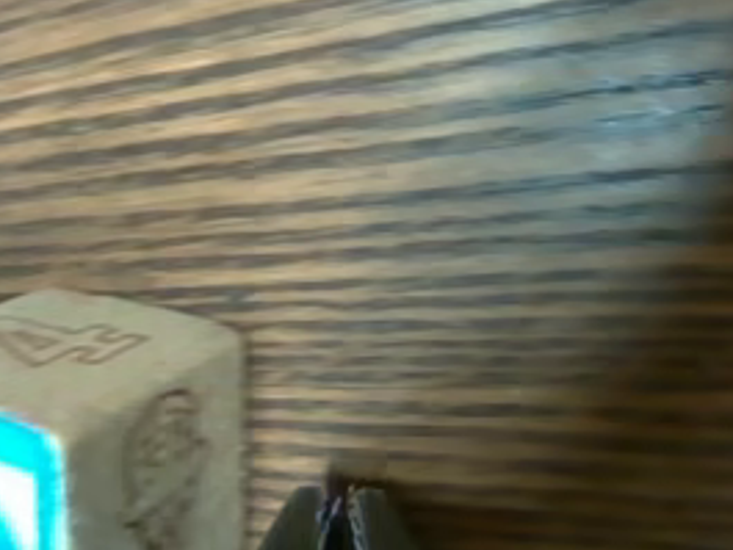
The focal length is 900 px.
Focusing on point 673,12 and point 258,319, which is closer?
point 673,12

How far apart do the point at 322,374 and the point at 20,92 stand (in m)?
0.051

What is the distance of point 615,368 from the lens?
0.281ft

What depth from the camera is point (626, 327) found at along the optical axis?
8.4 cm

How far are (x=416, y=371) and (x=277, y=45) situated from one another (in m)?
0.037

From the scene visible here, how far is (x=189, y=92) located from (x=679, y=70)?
0.166ft

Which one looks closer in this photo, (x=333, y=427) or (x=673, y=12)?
(x=673, y=12)

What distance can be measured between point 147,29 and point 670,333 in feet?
0.207

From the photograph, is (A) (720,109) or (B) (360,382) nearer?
(A) (720,109)

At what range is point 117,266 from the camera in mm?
107

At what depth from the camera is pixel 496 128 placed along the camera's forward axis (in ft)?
0.277

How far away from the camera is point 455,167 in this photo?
8.7 cm

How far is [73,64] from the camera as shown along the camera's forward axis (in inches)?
4.05

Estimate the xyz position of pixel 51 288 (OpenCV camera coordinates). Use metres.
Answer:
(-0.040, 0.002, 0.113)

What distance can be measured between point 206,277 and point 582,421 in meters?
0.044

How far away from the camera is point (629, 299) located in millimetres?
83

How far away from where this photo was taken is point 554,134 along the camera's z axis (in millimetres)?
82

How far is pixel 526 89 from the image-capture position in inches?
3.24

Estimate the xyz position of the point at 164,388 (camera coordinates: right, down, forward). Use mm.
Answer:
(-20, 11, 89)

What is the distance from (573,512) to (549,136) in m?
0.037

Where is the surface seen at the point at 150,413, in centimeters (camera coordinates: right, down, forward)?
(-2.1, 1.3, 8.7)
